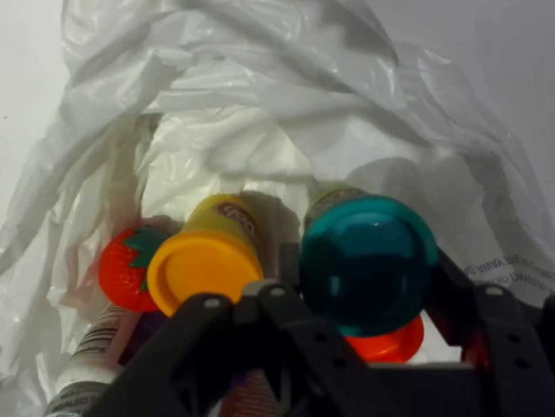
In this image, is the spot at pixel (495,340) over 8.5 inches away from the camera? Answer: No.
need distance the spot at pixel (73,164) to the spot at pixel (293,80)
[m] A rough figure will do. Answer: 0.09 meters.
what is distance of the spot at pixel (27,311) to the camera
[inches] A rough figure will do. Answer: 8 inches.
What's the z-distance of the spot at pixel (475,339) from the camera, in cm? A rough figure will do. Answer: 10 centimeters.
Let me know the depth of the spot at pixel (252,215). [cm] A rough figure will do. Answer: 22 centimeters.
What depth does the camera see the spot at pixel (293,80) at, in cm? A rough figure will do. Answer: 16 centimeters.
